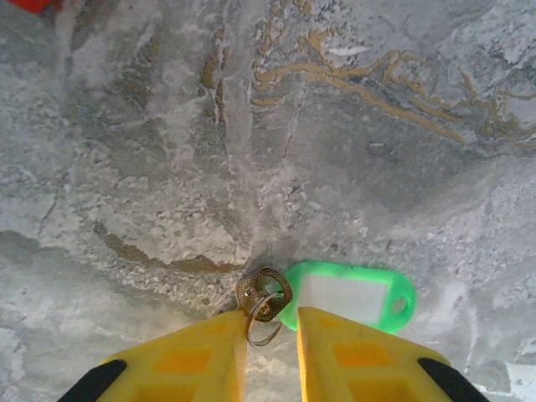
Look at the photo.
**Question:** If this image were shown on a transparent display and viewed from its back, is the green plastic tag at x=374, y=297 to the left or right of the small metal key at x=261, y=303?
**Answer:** left

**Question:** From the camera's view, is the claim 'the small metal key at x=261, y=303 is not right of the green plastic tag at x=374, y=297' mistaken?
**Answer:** no

